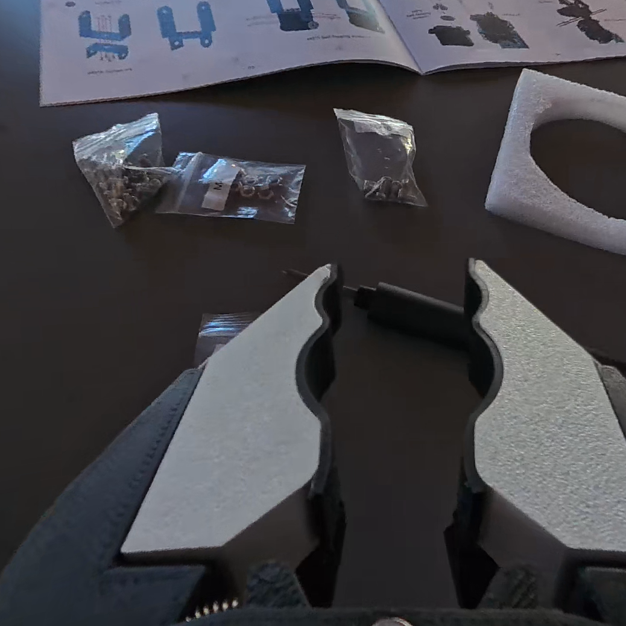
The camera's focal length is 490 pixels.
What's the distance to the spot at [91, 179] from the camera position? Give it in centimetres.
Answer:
24.4 cm or so.
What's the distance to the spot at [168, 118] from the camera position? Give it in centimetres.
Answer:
27.0 cm or so.
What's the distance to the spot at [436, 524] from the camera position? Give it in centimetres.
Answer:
15.8 cm or so.
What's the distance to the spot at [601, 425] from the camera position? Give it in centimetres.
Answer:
7.2 cm or so.
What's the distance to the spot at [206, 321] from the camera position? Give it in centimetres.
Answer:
20.2 cm or so.
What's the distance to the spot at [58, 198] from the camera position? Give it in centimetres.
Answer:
24.0 cm or so.
